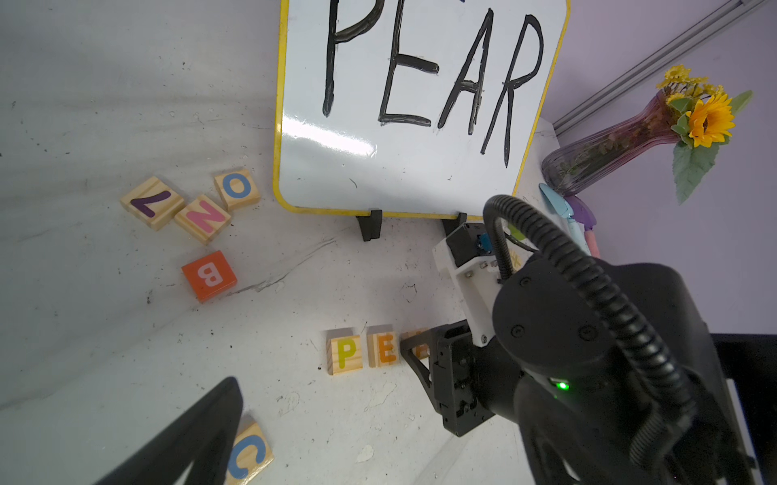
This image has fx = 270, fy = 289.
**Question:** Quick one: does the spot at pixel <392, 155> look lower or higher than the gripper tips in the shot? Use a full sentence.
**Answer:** In the shot, the spot at pixel <392, 155> appears higher than the gripper tips.

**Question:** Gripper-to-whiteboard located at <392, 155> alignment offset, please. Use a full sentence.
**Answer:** The in-plane displacement between the gripper axis and the whiteboard amounts to 12 mm right and 29 mm up.

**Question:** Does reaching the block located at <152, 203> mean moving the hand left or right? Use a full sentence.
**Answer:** From the hand's current position, the block located at <152, 203> is to the left.

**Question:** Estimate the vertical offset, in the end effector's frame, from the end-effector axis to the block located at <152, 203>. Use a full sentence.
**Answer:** According to the wrist camera, the block located at <152, 203> sits relative to the claw's center line at 15 mm up.

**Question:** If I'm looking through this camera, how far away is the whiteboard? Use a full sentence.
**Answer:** In this image, the depth of the whiteboard is roughly 301 mm.

